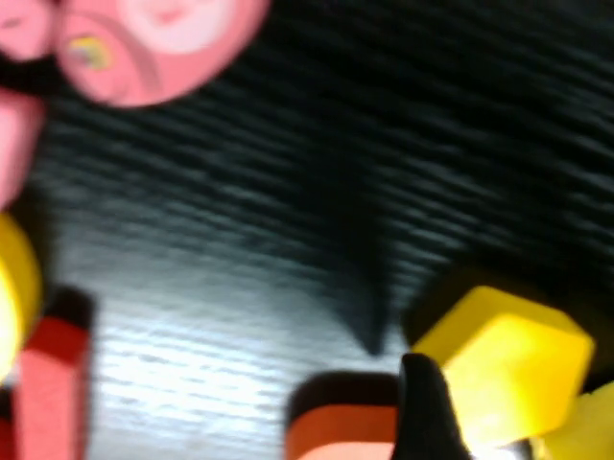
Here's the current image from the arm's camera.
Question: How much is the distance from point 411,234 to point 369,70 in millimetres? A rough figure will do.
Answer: 35 millimeters

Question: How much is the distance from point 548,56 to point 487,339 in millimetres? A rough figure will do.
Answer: 56 millimeters

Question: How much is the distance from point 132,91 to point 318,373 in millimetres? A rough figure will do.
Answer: 76 millimeters

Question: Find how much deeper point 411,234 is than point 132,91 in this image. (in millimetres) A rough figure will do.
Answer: 32 millimeters

